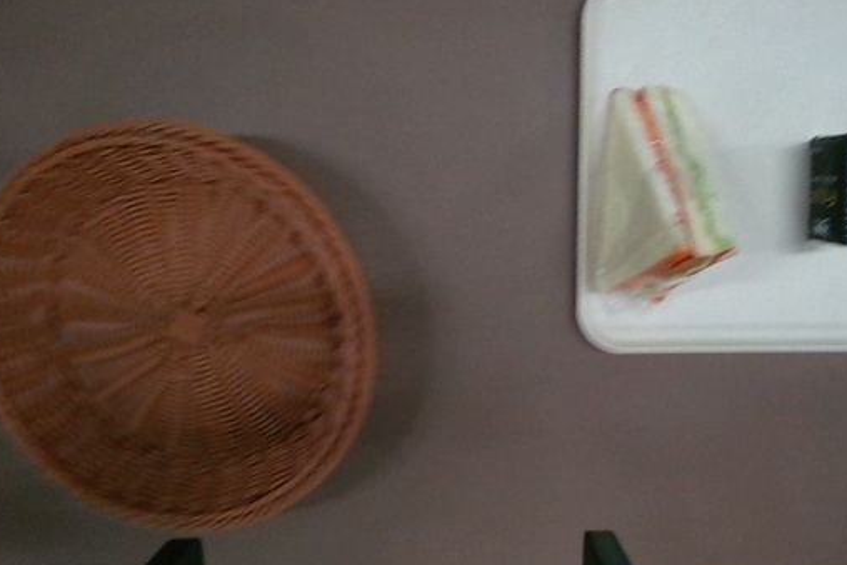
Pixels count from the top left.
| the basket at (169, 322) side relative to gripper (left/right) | left |
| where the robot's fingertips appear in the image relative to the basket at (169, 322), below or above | below |
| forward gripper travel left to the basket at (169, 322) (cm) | 33.1 |
